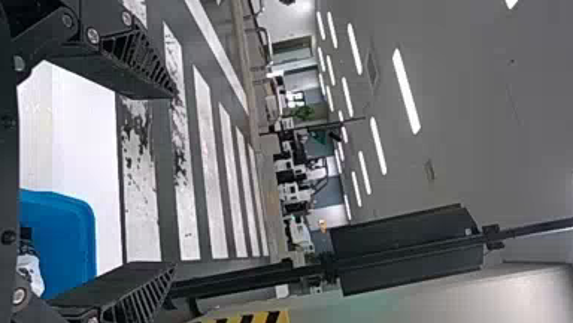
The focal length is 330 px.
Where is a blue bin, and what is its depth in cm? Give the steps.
Pixel: (57, 238)
Edges: (35, 244), (94, 225)
Apparent size = √((94 - 35)² + (244 - 225)²) = 62 px
True size ≈ 7.5 cm
Depth = focal length × true size / apparent size = 330 × 7.5 / 62 = 39.9 cm
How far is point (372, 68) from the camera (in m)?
6.438
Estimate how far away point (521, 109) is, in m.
2.337
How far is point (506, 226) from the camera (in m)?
2.794
